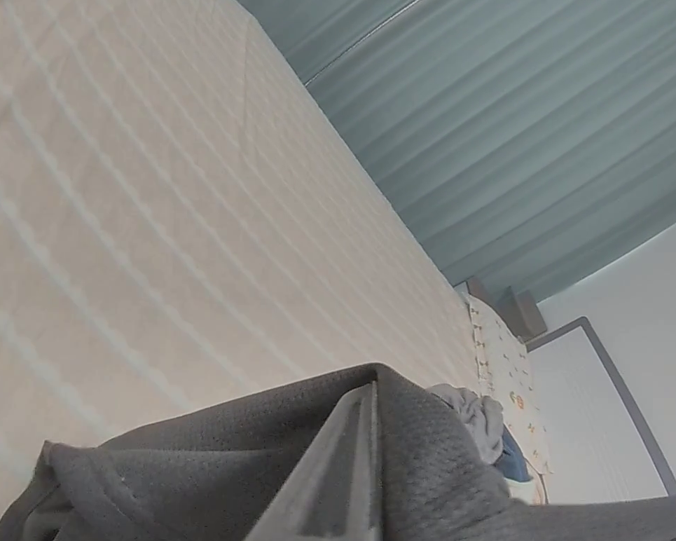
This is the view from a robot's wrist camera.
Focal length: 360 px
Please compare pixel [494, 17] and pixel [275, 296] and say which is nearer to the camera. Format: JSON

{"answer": "pixel [275, 296]"}

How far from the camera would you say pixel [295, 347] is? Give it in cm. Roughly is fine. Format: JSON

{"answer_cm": 58}

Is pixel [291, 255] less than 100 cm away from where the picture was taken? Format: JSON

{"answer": true}

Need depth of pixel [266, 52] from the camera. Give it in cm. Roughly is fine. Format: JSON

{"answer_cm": 111}

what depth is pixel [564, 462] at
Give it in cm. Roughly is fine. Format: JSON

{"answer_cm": 112}

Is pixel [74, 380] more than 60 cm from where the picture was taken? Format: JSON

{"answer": false}

